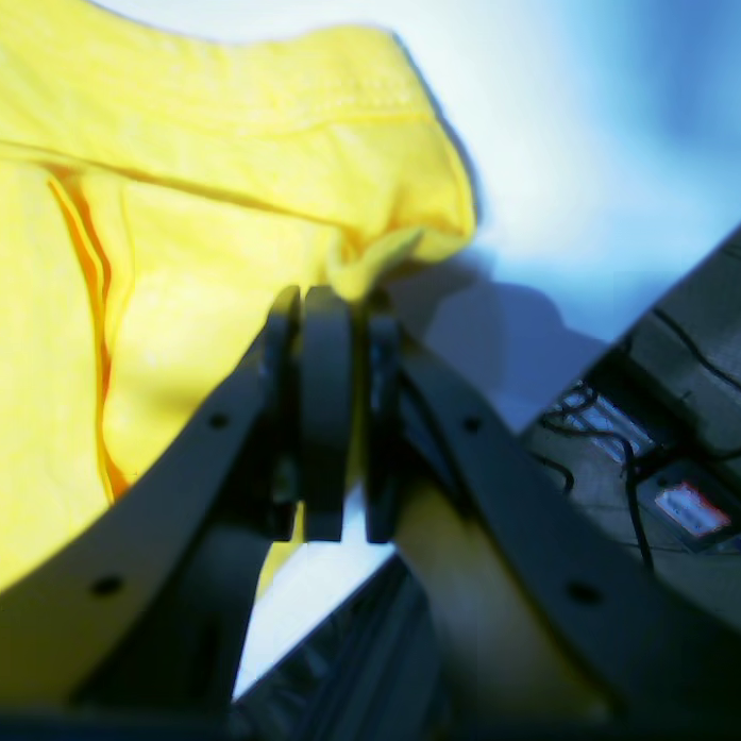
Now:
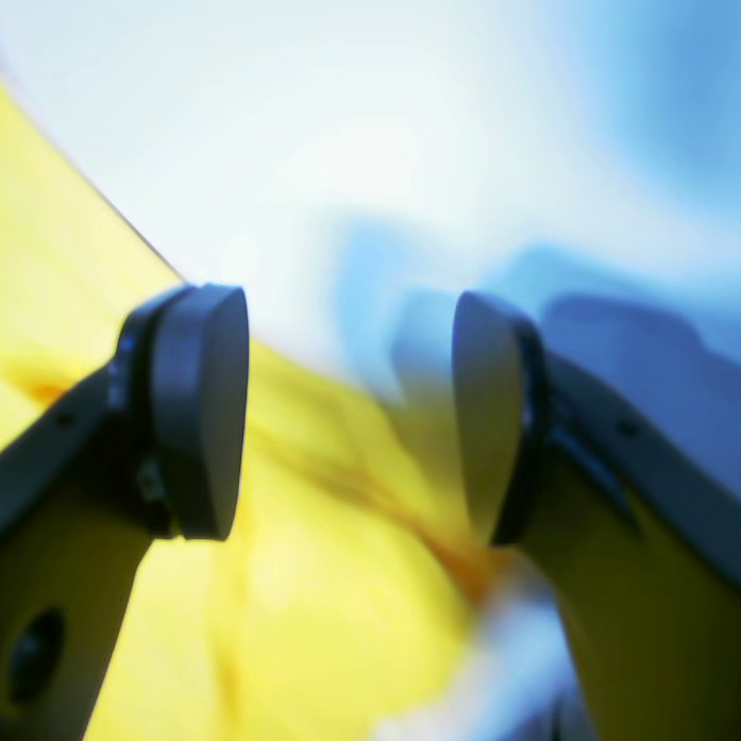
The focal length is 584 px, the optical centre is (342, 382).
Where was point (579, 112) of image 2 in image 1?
out of view
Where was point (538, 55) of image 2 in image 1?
out of view
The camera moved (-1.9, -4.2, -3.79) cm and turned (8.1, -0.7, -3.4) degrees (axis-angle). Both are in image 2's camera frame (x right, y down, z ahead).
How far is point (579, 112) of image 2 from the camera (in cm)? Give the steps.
Match in image 1: out of view, so can't triangulate
Depth ≈ 13.9 cm
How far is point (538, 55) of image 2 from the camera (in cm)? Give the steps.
Match in image 1: out of view, so can't triangulate
Depth ≈ 13.9 cm
